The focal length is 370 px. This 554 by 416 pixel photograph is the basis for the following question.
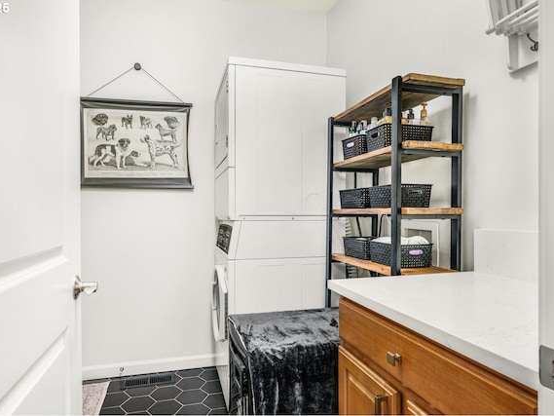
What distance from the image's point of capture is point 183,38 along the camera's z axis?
2811mm

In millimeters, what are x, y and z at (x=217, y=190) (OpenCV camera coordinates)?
(-433, -128, 2695)

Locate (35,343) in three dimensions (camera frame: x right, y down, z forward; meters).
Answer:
(-0.47, 0.26, 0.72)

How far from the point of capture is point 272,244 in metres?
2.20

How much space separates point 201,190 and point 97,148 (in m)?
0.79

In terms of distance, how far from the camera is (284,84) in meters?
2.21

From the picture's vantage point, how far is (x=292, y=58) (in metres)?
3.01

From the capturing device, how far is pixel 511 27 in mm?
1284

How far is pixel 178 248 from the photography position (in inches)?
111

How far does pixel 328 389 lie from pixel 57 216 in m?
1.12

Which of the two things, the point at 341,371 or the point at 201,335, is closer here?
the point at 341,371

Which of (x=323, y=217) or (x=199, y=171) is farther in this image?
(x=199, y=171)

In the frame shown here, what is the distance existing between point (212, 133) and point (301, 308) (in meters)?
1.49

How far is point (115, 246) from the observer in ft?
8.87

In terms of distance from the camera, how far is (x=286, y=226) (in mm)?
2225

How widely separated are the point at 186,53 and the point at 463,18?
1960 millimetres

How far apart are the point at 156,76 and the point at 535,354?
111 inches

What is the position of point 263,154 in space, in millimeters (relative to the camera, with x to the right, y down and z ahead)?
(-80, -316, 2183)

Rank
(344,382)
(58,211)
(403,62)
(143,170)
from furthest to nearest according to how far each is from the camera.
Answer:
1. (143,170)
2. (403,62)
3. (344,382)
4. (58,211)

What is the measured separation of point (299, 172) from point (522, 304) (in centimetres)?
145

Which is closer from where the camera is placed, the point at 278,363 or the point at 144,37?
the point at 278,363

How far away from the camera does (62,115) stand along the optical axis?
91 centimetres

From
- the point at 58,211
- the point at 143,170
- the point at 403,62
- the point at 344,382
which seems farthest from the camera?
the point at 143,170
